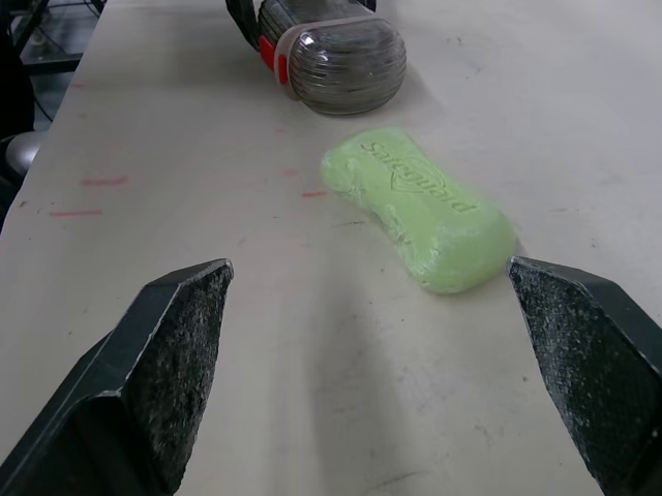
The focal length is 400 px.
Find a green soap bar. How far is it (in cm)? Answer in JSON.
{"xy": [453, 238], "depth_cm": 14.9}
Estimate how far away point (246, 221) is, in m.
0.178
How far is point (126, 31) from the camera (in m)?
0.295
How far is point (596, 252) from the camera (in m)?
0.184
